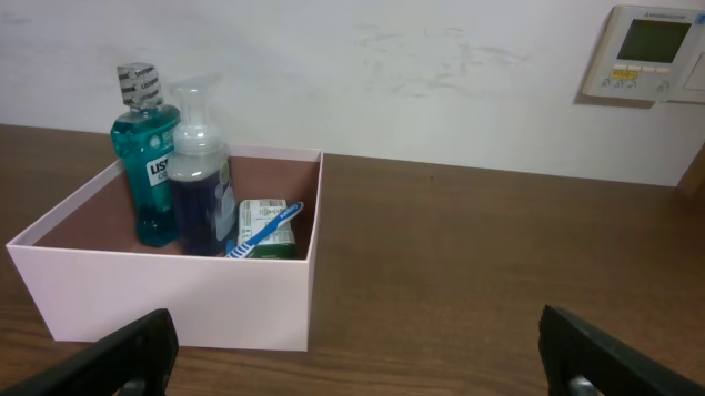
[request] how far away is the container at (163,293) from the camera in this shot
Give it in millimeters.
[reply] Roughly 245 mm from the viewpoint.
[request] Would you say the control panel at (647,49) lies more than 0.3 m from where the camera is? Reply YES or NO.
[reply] YES.
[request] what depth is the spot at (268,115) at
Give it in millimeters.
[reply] The camera is 603 mm from the spot at (268,115).
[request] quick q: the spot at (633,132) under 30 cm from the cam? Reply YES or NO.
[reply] NO.
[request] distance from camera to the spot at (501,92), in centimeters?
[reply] About 56.8 cm.
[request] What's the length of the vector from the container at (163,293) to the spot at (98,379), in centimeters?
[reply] Around 19.5 cm.
